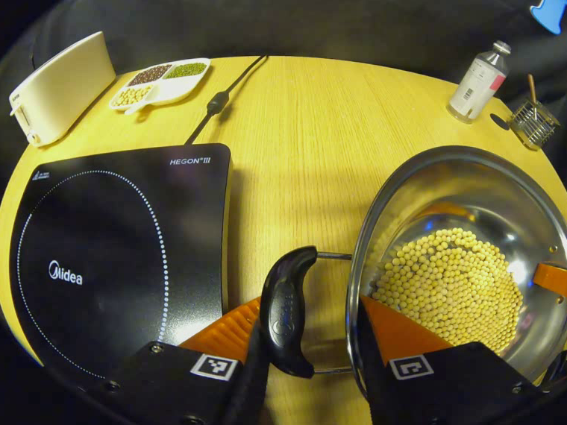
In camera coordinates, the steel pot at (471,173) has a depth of 5.7 in.
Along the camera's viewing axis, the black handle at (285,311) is 4.2 in out.
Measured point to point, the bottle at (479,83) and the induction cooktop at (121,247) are 18.4 in apart.
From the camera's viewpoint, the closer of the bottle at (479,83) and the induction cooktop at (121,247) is the induction cooktop.
